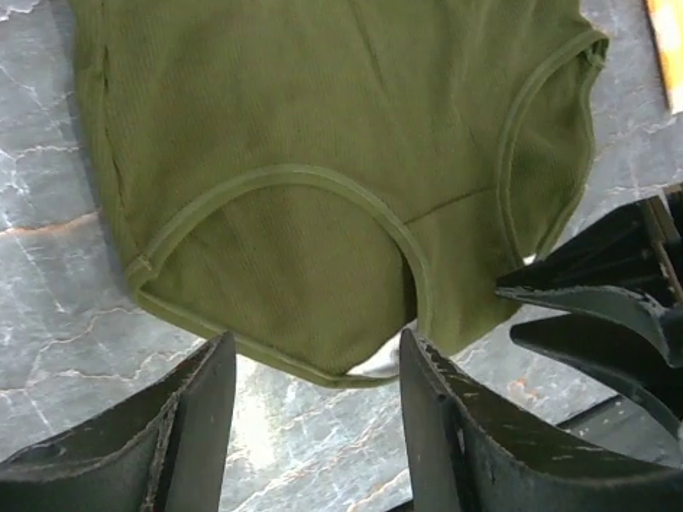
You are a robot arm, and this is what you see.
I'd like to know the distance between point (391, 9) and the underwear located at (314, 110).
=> ~66 millimetres
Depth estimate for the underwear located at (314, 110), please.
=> ~261 millimetres
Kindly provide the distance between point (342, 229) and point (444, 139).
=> ~77 millimetres
